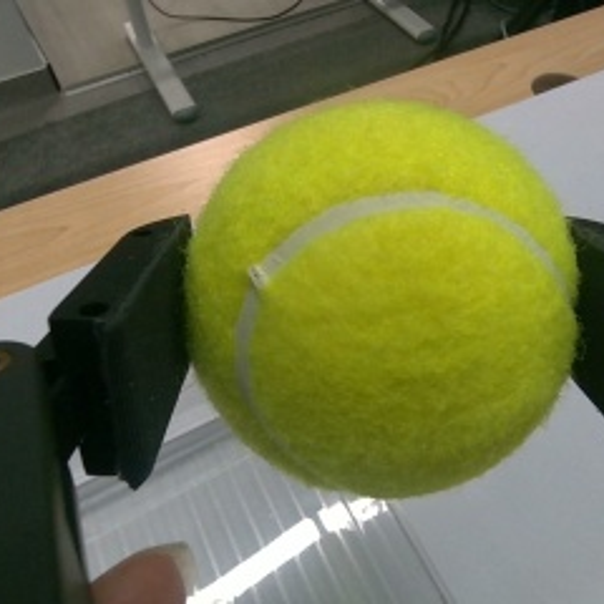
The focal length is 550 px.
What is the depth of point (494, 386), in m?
0.085
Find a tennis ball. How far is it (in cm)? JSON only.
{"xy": [381, 278], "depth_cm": 7.9}
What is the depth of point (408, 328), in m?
0.080
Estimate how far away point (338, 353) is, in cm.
8.1
